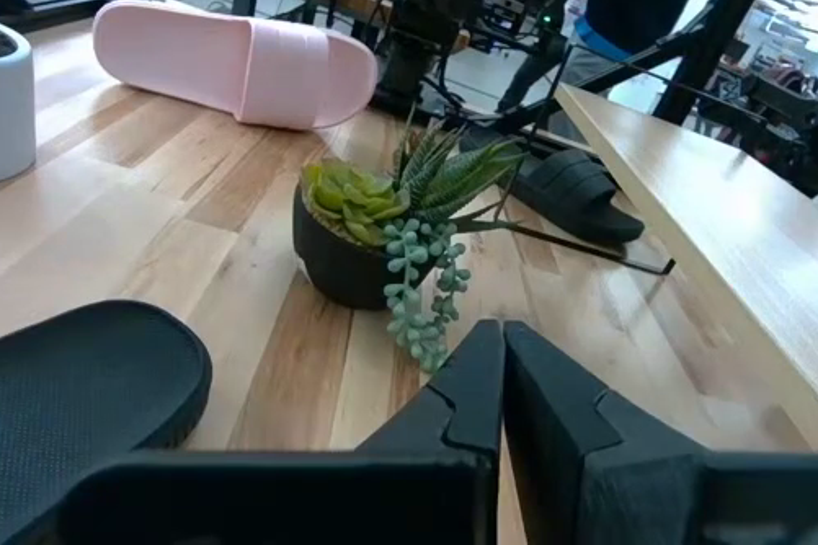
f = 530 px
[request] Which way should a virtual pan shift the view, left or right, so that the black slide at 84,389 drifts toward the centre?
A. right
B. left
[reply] B
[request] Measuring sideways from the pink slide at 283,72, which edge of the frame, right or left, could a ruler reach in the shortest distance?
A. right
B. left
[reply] B
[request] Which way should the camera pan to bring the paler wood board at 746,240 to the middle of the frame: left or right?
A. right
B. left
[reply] A
